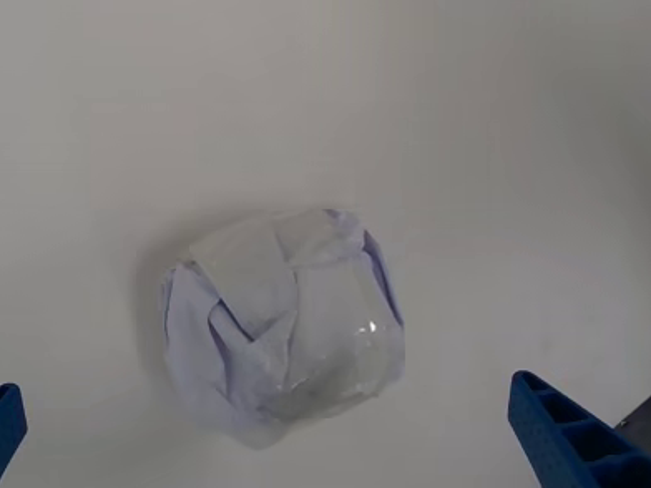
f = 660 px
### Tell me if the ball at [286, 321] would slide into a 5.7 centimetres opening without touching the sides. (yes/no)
no

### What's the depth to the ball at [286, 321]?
18.5 centimetres

